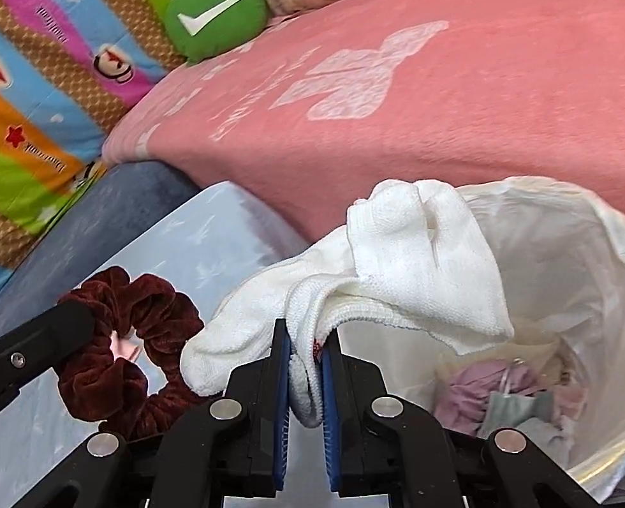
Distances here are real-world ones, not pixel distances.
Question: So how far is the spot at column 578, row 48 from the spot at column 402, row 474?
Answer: 460mm

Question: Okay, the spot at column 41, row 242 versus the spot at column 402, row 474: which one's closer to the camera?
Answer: the spot at column 402, row 474

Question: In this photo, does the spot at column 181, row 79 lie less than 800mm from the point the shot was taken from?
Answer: no

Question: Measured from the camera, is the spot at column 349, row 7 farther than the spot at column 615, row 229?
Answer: yes

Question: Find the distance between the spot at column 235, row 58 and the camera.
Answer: 982mm

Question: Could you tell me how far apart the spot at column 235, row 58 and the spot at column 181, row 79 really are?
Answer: 249mm

